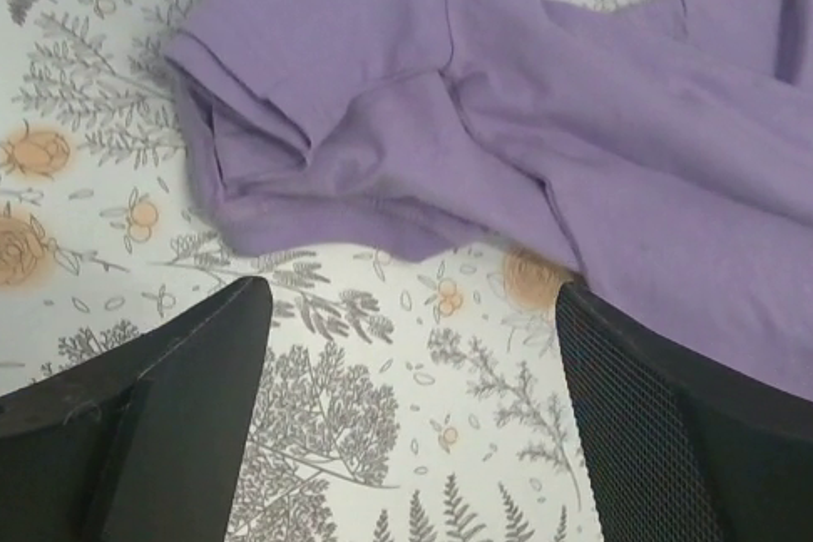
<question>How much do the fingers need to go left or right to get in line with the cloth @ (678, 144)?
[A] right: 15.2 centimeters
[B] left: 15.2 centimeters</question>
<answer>A</answer>
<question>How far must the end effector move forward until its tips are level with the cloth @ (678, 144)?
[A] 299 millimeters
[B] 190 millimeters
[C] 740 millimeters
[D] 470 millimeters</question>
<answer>B</answer>
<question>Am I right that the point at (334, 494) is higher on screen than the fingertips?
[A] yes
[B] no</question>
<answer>B</answer>
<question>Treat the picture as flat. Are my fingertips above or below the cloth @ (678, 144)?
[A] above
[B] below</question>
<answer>B</answer>
